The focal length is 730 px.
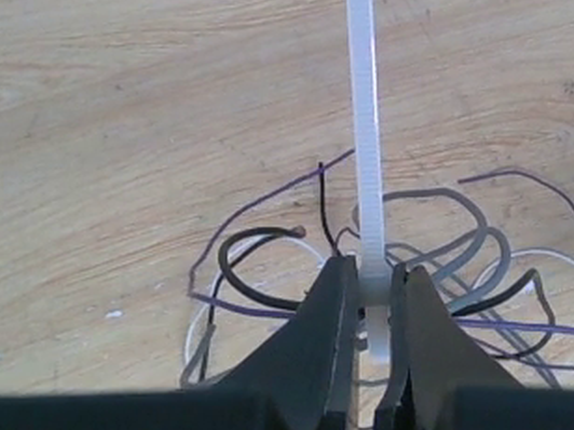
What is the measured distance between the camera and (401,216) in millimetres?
423

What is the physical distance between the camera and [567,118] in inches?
17.29

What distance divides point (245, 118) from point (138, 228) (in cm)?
8.8

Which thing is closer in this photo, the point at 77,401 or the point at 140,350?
the point at 77,401

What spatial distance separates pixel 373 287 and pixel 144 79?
1.093 feet

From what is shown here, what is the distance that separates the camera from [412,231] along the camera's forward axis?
42.0 cm

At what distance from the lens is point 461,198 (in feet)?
1.395

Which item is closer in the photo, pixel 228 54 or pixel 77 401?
pixel 77 401

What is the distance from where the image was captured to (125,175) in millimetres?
427

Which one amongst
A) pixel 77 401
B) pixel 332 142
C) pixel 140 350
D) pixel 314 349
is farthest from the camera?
pixel 332 142

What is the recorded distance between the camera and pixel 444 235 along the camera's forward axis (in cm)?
42.0

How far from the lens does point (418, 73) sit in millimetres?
445

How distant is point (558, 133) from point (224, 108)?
205 mm

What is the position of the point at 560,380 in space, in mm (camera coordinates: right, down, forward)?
(154, 94, 400)

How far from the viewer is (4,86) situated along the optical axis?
17.28 inches

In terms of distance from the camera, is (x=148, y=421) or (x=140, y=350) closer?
(x=148, y=421)

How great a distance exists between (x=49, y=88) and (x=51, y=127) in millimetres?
24

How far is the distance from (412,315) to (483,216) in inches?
12.92

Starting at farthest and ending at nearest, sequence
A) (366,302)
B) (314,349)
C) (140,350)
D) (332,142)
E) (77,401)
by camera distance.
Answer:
1. (332,142)
2. (140,350)
3. (366,302)
4. (314,349)
5. (77,401)

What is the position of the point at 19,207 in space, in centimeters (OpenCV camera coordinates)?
(-14.6, -0.4, 42.2)

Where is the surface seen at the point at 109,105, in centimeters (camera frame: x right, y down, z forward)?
(-10.2, -6.4, 43.7)

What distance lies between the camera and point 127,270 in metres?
0.413

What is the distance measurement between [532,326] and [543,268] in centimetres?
3.5
